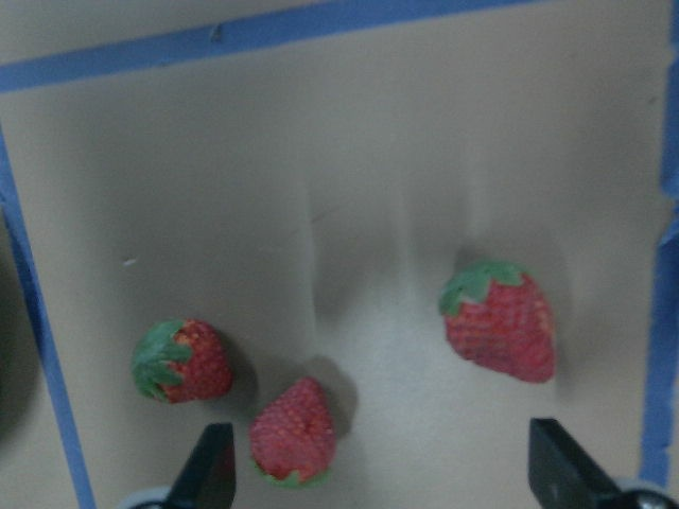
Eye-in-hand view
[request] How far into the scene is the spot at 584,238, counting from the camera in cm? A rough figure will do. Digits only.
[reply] 15
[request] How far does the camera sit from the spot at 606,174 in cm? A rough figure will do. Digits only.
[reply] 15
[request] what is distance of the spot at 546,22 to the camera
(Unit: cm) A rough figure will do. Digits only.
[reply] 14
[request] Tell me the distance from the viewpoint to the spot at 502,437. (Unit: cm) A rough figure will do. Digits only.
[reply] 18
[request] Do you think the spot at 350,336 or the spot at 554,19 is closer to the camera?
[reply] spot at 554,19
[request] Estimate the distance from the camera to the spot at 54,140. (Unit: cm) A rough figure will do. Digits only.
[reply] 18
